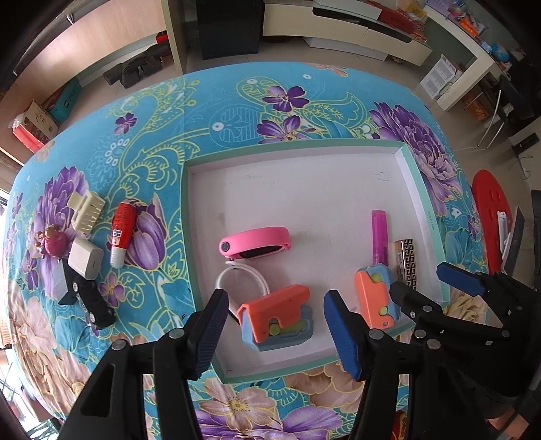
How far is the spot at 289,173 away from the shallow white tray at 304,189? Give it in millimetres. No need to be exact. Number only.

26

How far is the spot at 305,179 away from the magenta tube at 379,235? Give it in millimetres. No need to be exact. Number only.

107

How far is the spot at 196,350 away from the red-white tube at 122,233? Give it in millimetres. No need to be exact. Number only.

187

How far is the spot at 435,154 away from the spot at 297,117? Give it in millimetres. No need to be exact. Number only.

255

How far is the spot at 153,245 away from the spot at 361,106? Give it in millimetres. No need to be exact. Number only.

354

